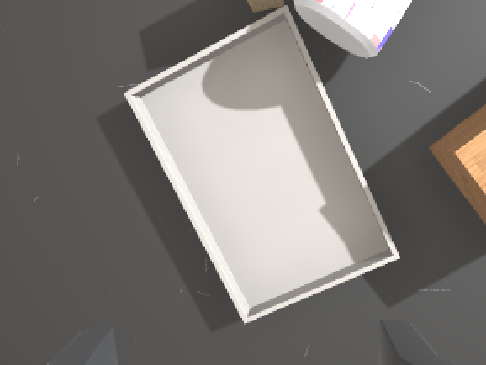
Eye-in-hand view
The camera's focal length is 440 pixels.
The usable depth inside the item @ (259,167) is 21mm.
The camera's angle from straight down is 12 degrees.
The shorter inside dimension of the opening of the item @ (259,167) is 140mm.
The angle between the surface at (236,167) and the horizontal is 0 degrees.
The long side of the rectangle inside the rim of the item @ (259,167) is 214mm.
